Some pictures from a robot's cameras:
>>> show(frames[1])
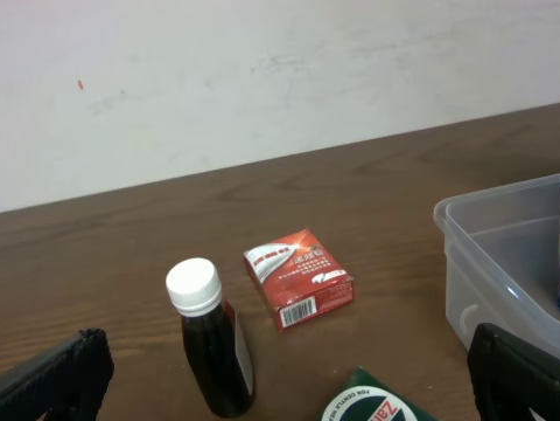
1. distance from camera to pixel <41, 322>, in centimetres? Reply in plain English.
From the viewpoint of this photo, pixel <41, 322> is 37.0 cm away.
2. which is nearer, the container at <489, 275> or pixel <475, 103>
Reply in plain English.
Out of the container at <489, 275> and pixel <475, 103>, closest to the camera is the container at <489, 275>.
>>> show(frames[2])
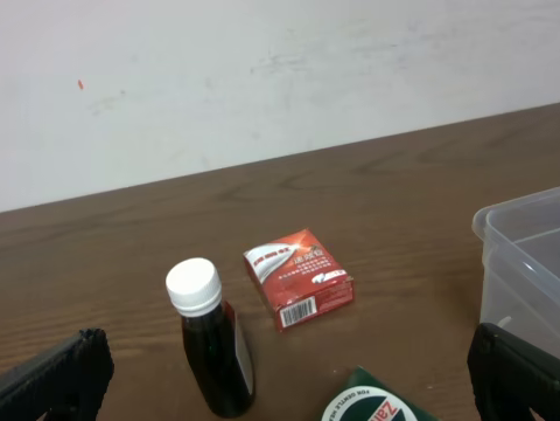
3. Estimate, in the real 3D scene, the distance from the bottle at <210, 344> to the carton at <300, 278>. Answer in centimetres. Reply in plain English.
Taking depth into account, the bottle at <210, 344> and the carton at <300, 278> are 11.0 cm apart.
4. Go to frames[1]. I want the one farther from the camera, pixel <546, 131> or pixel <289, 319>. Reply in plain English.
When pixel <546, 131> and pixel <289, 319> are compared by camera distance, the farther is pixel <546, 131>.
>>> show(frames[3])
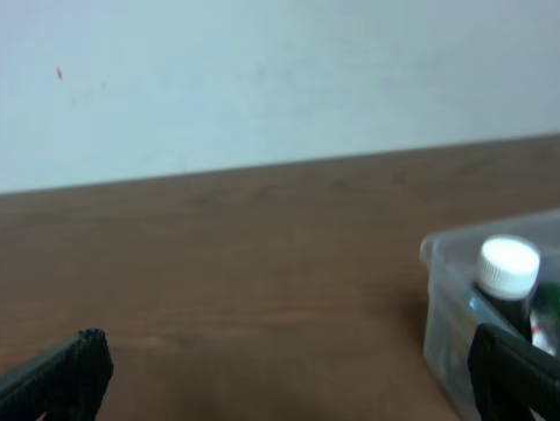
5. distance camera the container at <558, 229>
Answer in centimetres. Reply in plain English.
From where the picture was taken, the container at <558, 229> is about 27.7 cm away.
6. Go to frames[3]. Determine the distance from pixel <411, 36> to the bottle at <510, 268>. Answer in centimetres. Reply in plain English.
The Euclidean distance from pixel <411, 36> to the bottle at <510, 268> measures 44.7 cm.
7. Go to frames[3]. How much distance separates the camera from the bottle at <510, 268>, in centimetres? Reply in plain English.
The bottle at <510, 268> has a depth from the camera of 20.4 cm.
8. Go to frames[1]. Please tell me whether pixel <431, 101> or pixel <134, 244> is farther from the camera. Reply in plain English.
Of the pair pixel <431, 101> and pixel <134, 244>, the one farther out is pixel <431, 101>.
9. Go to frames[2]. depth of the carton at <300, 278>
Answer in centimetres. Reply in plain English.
In camera coordinates, the carton at <300, 278> has a depth of 31.8 cm.
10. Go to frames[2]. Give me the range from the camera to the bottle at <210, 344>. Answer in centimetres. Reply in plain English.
The range from the camera to the bottle at <210, 344> is 22.9 cm.
